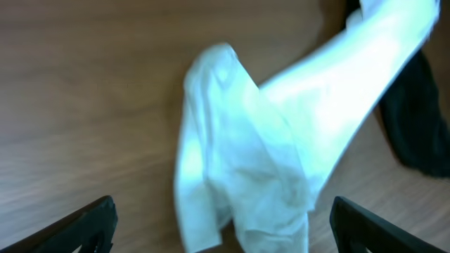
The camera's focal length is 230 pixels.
Approach-axis distance from fingertips to the white garment at <266, 135>, please.
14.9 centimetres
Give the lateral move that would center the gripper on the black garment at <415, 123>.
right 30.2 centimetres
Determine the left-right offset of the white garment at <266, 135> from the fingertips.
right 4.5 centimetres
Along the tool's pointing axis, how far past the tip is the black garment at <415, 123>?
25.4 centimetres
